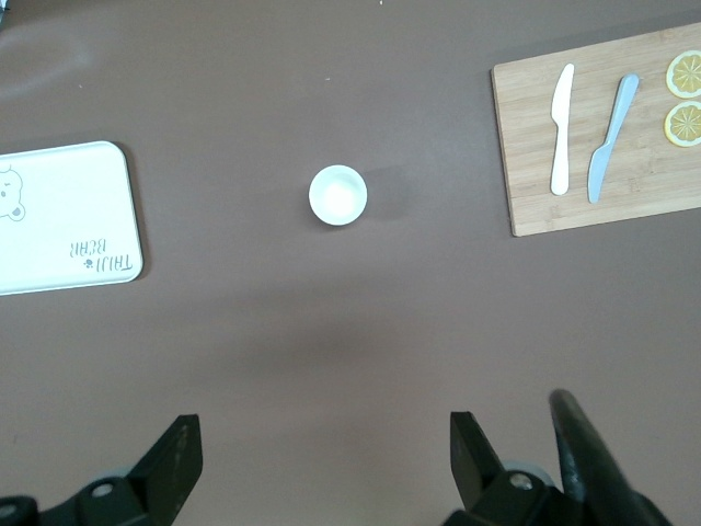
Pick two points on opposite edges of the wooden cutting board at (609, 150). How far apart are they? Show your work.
True size: about 23.9 cm
Endpoints: (593, 45), (621, 219)
Size in the image = sqrt((621 - 593)^2 + (219 - 45)^2) = 176 px
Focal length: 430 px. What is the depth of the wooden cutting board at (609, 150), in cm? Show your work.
Distance = focal length * true size / size in the image = 430 * 23.9 / 176 = 58.4 cm
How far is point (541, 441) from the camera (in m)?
0.653
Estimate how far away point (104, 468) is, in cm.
72.8
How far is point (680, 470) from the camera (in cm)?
64.0
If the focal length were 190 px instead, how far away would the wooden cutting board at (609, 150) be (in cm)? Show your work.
Distance = focal length * true size / size in the image = 190 * 23.9 / 176 = 25.8 cm
